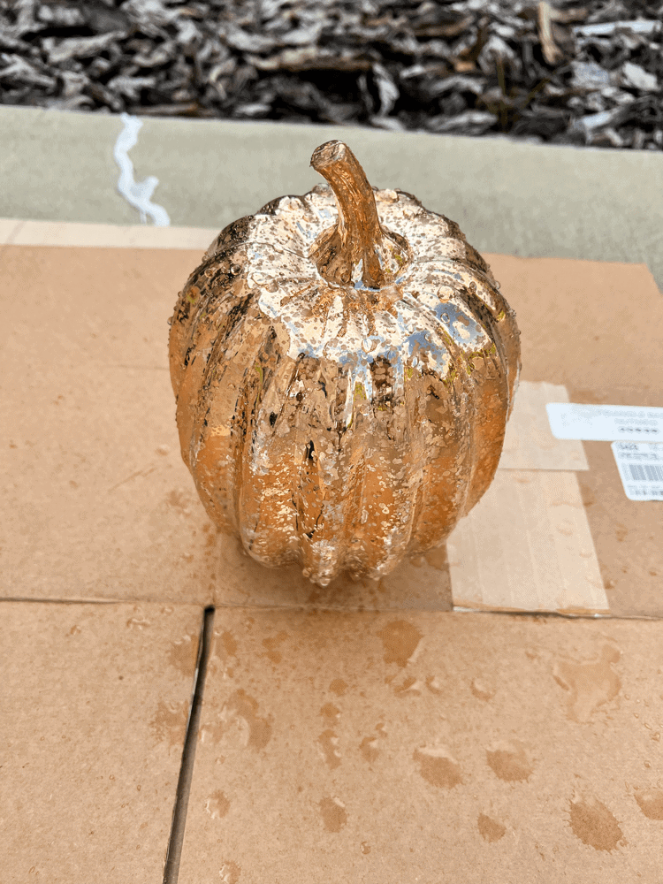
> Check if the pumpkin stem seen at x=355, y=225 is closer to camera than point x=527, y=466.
Yes
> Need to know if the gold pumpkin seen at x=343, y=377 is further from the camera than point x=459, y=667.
No
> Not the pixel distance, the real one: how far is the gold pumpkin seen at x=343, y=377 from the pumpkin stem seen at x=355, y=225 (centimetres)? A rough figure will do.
6
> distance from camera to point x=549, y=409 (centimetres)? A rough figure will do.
65
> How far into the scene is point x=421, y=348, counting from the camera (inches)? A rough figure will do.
19
